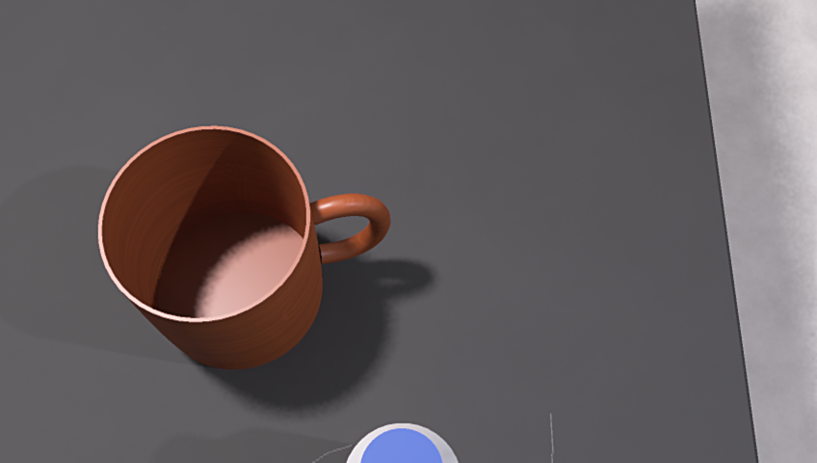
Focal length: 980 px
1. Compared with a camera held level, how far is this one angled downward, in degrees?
68
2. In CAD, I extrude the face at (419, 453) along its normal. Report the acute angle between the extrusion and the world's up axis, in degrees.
0
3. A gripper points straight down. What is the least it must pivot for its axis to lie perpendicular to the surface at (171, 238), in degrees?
86
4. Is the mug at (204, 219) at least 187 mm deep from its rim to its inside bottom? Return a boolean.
False
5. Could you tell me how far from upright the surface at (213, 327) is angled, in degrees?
0
